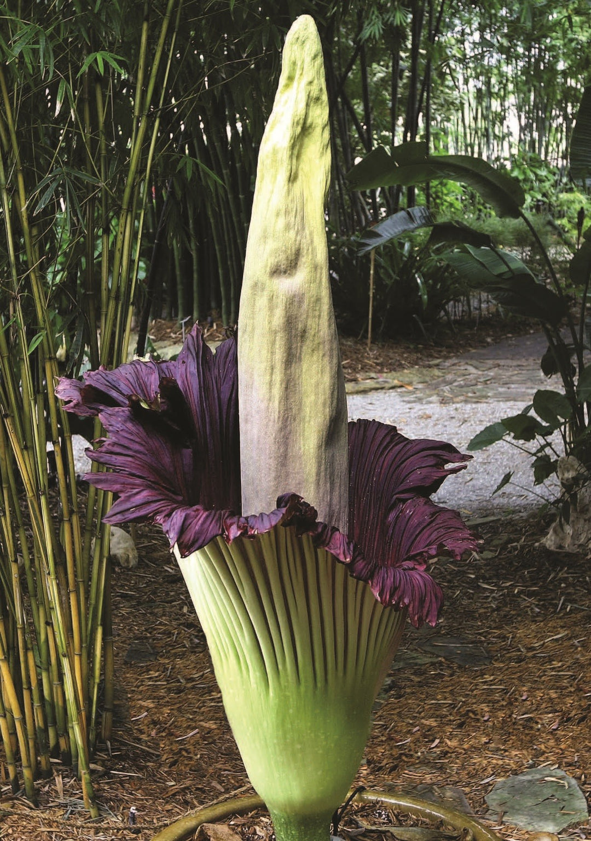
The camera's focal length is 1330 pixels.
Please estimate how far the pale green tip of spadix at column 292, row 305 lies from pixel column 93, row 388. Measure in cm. 47 cm.
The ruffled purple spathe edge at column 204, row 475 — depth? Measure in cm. 288 cm.
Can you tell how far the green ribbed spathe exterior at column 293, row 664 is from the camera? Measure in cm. 269 cm.
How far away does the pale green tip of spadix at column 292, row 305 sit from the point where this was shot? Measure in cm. 267 cm.
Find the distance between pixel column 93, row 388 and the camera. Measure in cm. 282 cm.
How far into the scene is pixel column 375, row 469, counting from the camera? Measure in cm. 297 cm.
